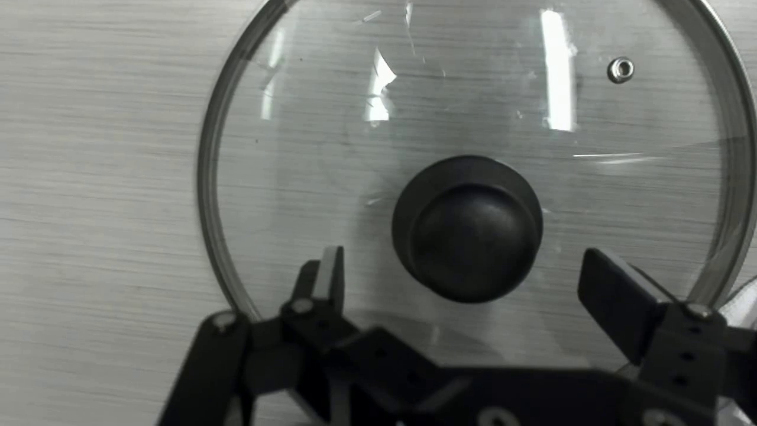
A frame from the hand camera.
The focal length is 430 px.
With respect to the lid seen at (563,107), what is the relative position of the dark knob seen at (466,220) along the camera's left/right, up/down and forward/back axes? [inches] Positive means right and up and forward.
-2, -2, -1
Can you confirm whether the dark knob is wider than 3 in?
No.
